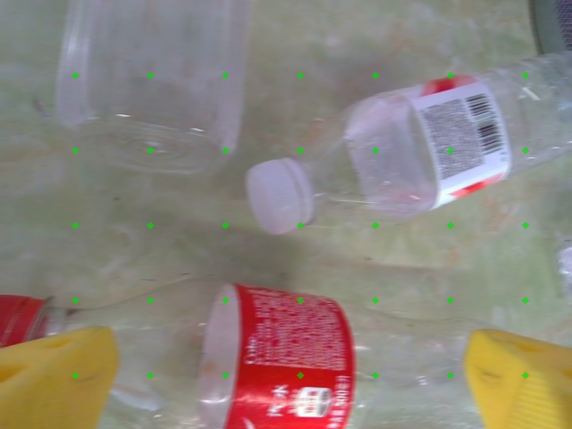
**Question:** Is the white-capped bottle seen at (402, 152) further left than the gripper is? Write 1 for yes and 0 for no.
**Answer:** 0

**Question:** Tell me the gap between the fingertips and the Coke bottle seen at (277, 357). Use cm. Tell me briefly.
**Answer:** About 3 centimeters from the Coke bottle seen at (277, 357).

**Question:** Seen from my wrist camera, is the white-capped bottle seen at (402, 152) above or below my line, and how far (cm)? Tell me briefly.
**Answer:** Should be 2 centimeters up.

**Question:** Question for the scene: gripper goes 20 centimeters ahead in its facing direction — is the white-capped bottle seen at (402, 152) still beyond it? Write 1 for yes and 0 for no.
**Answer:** 0

